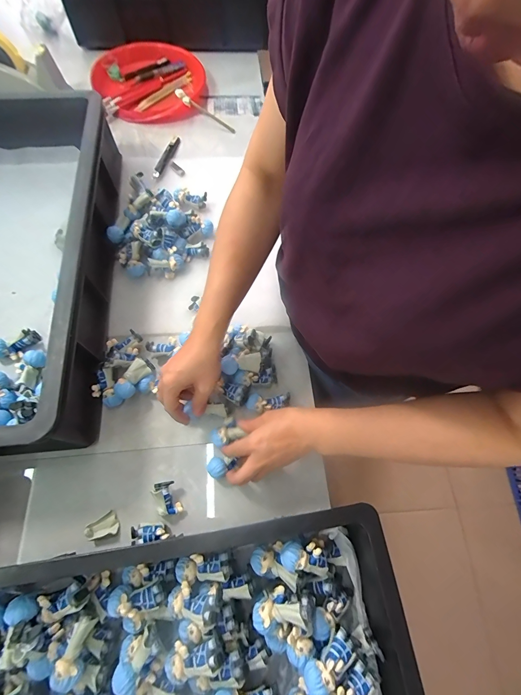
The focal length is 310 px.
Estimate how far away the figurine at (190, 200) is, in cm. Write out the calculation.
Edges: (173, 195), (206, 202)
Actual size ~ 6.5 cm
Size in the image = sqrt((206 - 173)**2 + (202 - 195)**2) = 34 px
Distance from the camera = focal length * actual size / size in the image = 310 * 6.5 / 34 = 59.3 cm
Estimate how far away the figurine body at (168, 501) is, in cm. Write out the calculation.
Edges: (161, 482), (172, 516)
Actual size ~ 4.6 cm
Size in the image = sqrt((172 - 161)**2 + (516 - 482)**2) = 36 px
Distance from the camera = focal length * actual size / size in the image = 310 * 4.6 / 36 = 39.6 cm
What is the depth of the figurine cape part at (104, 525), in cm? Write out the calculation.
Edges: (87, 539), (119, 519)
Actual size ~ 4.6 cm
Size in the image = sqrt((119 - 87)**2 + (539 - 519)**2) = 38 px
Distance from the camera = focal length * actual size / size in the image = 310 * 4.6 / 38 = 37.5 cm
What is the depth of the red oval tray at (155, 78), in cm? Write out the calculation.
Edges: (90, 81), (206, 81)
Actual size ~ 27.7 cm
Size in the image = 206 - 90 = 116 px
Distance from the camera = focal length * actual size / size in the image = 310 * 27.7 / 116 = 74.0 cm
